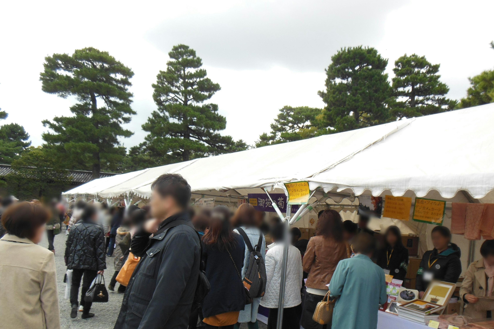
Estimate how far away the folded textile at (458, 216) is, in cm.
419.9
